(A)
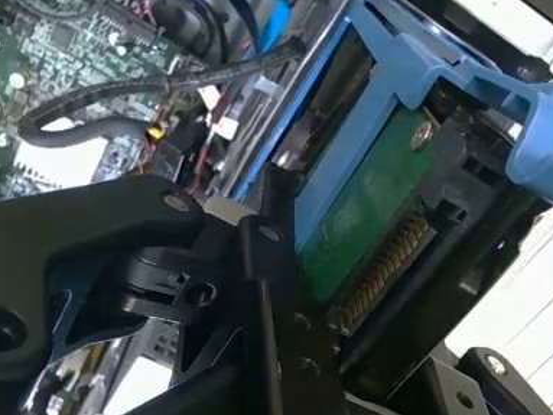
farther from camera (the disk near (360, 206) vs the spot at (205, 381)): disk near (360, 206)
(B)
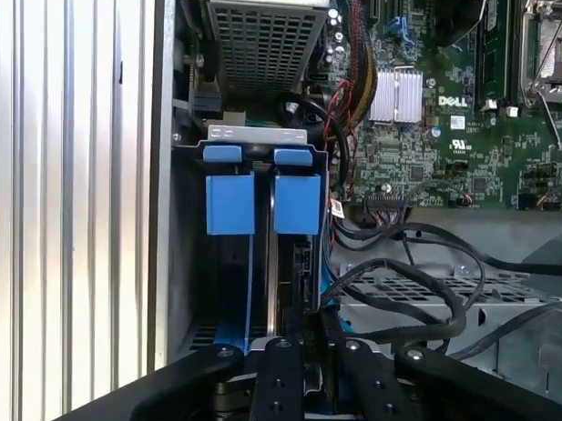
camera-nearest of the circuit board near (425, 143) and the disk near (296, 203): disk
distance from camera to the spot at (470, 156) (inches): 12.5
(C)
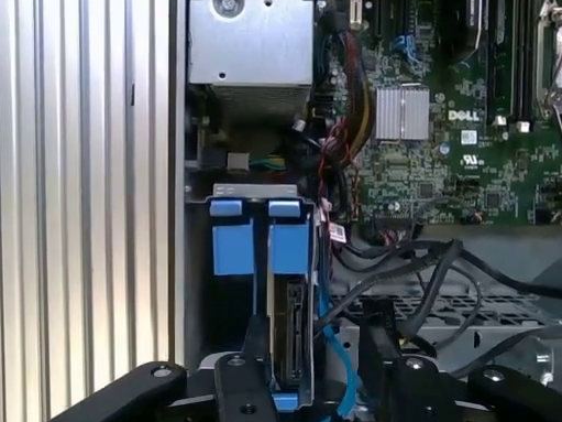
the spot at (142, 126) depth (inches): 14.5
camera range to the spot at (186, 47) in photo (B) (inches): 6.8
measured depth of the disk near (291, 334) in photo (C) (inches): 9.4
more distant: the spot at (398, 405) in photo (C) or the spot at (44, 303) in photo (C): spot at (44, 303) in photo (C)
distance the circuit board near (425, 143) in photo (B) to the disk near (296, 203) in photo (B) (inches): 7.8
